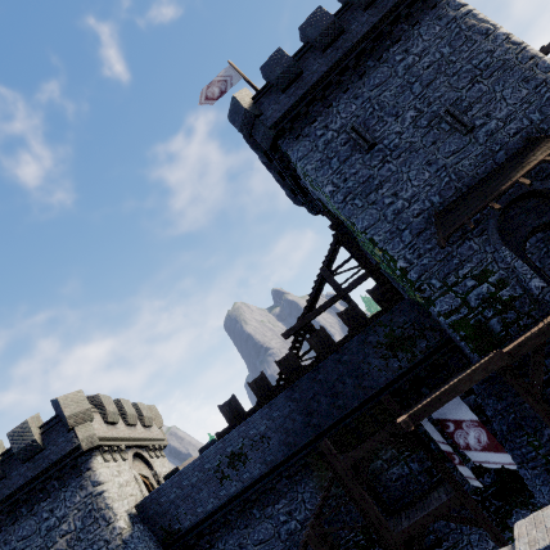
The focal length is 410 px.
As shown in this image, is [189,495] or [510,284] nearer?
[510,284]

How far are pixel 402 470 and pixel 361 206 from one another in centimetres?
1205

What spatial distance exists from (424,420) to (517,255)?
8.25 metres

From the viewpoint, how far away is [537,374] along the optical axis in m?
13.2

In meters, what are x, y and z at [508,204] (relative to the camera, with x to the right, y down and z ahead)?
(9.31, -2.71, 17.60)

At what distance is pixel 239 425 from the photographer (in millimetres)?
20051

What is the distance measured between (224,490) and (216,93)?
2190 centimetres

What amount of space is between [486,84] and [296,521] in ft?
69.1

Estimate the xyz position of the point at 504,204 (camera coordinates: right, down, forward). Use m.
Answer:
(8.99, -2.66, 17.27)

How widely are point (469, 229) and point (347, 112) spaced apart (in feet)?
26.1

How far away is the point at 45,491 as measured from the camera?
63.9ft

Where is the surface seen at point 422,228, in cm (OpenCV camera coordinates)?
(616, -189, 1820)

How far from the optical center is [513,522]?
16589mm

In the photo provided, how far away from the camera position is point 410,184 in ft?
61.7

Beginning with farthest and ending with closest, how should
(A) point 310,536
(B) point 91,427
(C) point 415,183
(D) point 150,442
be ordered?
(D) point 150,442
(B) point 91,427
(C) point 415,183
(A) point 310,536

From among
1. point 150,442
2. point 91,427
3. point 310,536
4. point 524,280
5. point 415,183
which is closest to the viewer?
point 310,536

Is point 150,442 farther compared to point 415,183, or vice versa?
point 150,442

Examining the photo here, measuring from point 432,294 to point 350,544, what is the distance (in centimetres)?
1169

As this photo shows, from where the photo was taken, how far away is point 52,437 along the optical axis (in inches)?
793

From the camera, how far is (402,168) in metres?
19.1

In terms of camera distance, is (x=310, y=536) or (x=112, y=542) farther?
(x=112, y=542)

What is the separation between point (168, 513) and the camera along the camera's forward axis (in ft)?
64.6

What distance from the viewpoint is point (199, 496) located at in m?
19.5
